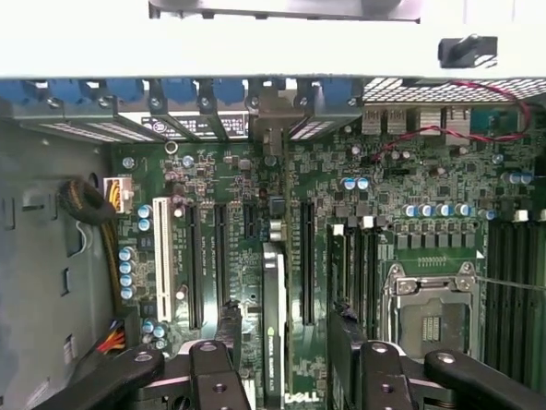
Q1. I'd like to know the distance between the gpu at x=274, y=327 and the spot at pixel x=128, y=394. Round it. Reply in plain English.
A1. I get 12 cm.

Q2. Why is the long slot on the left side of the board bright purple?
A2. It isn't purple; it's white

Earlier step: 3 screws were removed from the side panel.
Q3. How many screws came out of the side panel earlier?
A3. 3 screws

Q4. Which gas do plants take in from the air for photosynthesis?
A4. Carbon dioxide

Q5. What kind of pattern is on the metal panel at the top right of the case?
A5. A mesh of small holes

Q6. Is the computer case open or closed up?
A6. Open, with the insides showing

Q7. Compare the depth of the spot at pixel x=128, y=394 and the spot at pixel x=64, y=118. Which is farther? Reply in plain English.
A7. The spot at pixel x=64, y=118 is the farther one.

Q8. For my depth test, please say which of the motherboard at x=344, y=221 and the gpu at x=274, y=327 is the farther object. Reply in plain English.
A8. The motherboard lies farther out.

